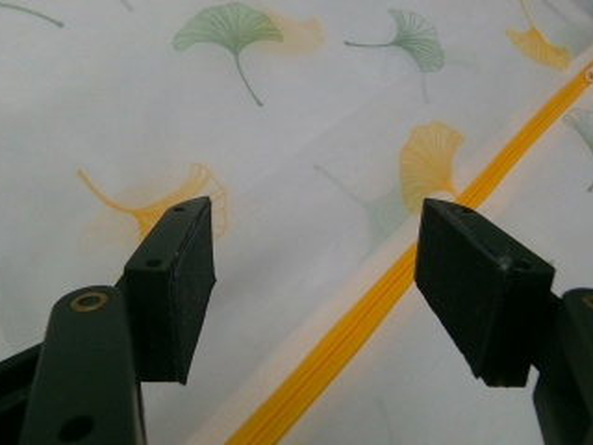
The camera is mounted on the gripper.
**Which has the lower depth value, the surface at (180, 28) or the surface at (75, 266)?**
the surface at (75, 266)

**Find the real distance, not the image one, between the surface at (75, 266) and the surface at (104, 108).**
7.1 cm

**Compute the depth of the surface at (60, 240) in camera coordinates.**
14.8 cm

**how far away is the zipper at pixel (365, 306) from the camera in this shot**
17.2 cm

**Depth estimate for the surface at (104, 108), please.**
17.1 cm

